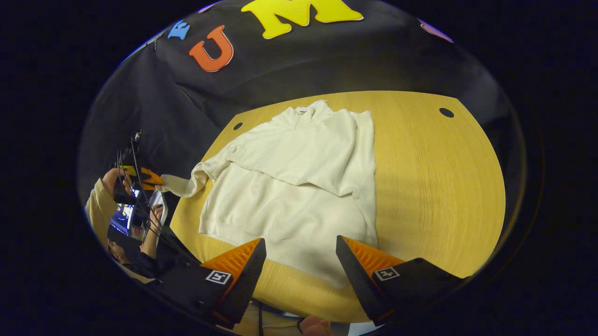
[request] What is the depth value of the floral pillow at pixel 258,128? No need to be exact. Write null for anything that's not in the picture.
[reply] null
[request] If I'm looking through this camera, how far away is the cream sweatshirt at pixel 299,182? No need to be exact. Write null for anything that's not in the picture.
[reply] 0.31 m
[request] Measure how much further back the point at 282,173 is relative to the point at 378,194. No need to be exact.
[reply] 0.11 m
